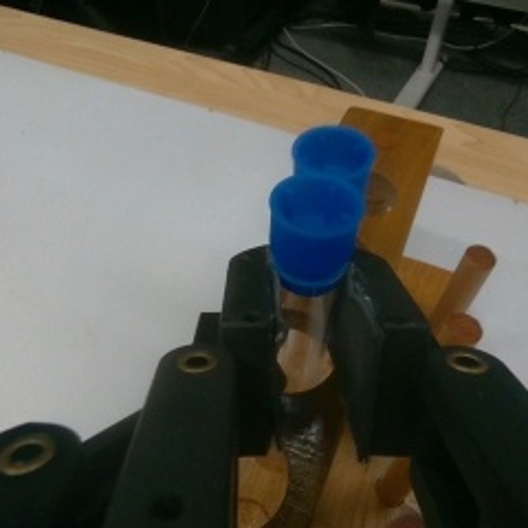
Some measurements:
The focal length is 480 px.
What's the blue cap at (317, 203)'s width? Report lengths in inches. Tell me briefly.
Just about 0.5 inches.
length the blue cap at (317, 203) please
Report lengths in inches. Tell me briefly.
I'd say 0.7 inches.
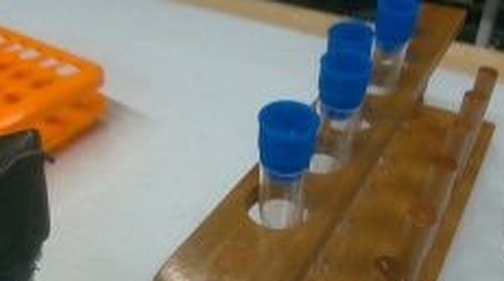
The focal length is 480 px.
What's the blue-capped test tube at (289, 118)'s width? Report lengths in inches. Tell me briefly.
Just about 0.5 inches.
